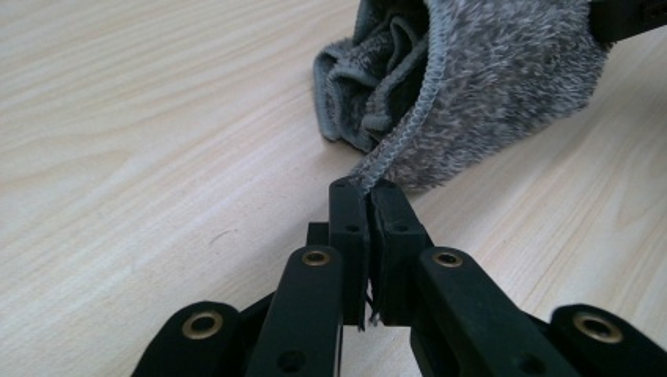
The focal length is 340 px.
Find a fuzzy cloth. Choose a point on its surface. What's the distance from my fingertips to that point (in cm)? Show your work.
Where the fingertips would meet: pixel (362, 211), depth ≈ 11.4 cm
Fuzzy cloth: pixel (455, 74), depth ≈ 11.5 cm
Forward = object depth - fingertip depth = 11.5 - 11.4 = 0.1 cm
Right of the fingertips ≈ 3.1 cm
Down from the fingertips ≈ -4.6 cm
Total distance = sqrt(forward^2 + right^2 + down^2) = sqrt(0.1^2 + 3.1^2 + (-4.6)^2) = 5.5 cm
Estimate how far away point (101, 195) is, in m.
0.140
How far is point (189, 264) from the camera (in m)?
0.130
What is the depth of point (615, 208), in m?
0.174
